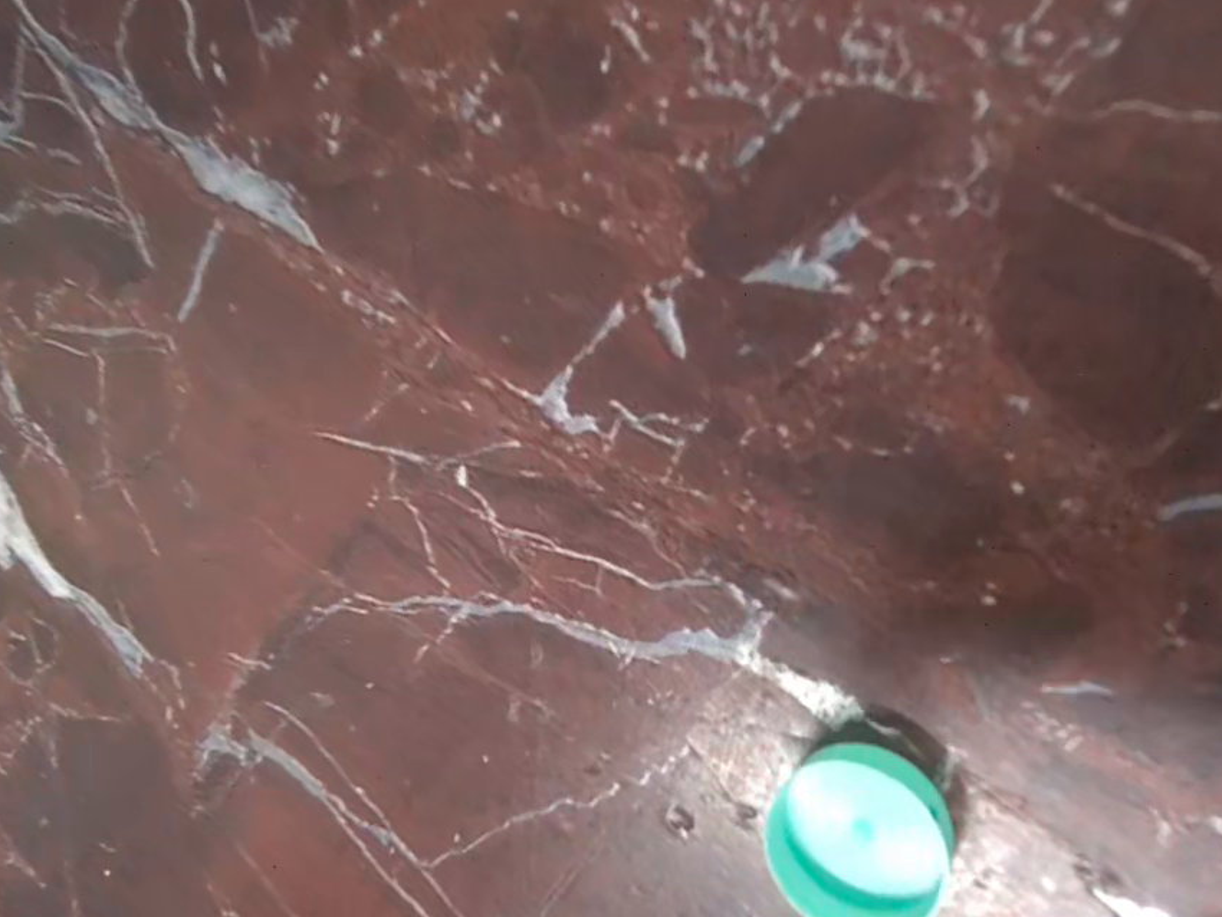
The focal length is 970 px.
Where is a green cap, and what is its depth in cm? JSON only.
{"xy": [858, 819], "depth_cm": 13.9}
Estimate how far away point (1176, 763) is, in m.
0.122
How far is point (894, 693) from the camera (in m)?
0.138
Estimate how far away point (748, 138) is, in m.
0.128
